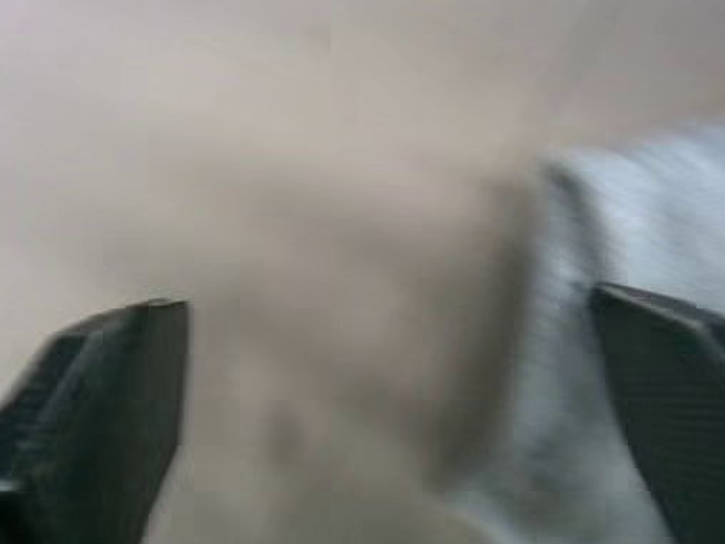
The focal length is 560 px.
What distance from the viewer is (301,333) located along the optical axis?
0.464 ft

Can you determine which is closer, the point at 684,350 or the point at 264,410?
the point at 684,350

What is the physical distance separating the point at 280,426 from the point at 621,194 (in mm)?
96

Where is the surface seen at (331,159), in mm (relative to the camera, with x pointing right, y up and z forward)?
(-9, 33, 168)

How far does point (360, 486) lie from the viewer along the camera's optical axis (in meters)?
0.121

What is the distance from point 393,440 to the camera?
0.408 feet

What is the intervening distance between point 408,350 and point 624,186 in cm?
6.3

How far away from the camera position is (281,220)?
0.161 meters

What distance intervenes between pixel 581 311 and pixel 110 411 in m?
0.093

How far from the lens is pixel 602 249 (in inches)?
4.98

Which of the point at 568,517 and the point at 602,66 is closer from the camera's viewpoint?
the point at 568,517

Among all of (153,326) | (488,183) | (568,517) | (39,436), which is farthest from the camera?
(488,183)

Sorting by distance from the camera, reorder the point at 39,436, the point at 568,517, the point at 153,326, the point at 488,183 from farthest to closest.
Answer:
the point at 488,183 > the point at 568,517 > the point at 153,326 > the point at 39,436

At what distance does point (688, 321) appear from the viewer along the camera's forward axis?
0.076 m

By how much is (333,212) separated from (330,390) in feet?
0.168

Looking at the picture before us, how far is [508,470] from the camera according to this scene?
4.44 inches

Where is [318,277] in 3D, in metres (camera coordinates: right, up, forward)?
(-0.012, -0.002, 0.148)

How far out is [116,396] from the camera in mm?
66

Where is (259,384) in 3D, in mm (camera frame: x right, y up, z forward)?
(-25, -28, 136)

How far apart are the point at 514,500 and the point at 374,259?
0.217ft

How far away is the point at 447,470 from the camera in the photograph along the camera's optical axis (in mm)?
117

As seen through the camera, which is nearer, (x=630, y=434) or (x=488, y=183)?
(x=630, y=434)

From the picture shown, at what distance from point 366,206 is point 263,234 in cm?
3.0
